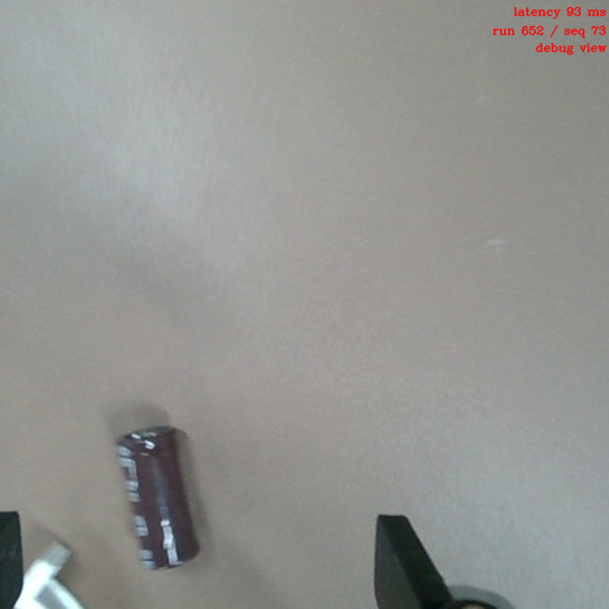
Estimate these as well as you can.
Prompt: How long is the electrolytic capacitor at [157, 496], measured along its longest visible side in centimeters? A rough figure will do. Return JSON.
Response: {"answer_cm": 6}

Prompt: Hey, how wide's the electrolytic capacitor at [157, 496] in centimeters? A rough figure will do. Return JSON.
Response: {"answer_cm": 3}

